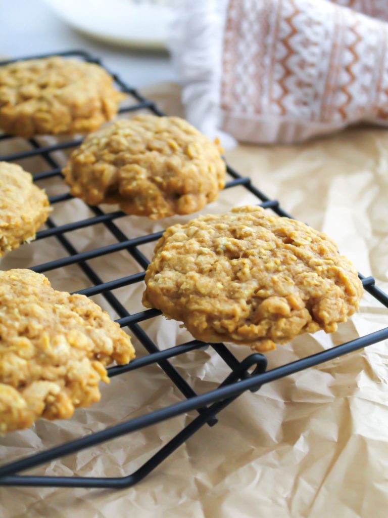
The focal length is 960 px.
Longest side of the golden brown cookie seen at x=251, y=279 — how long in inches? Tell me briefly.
Looks like 3 in.
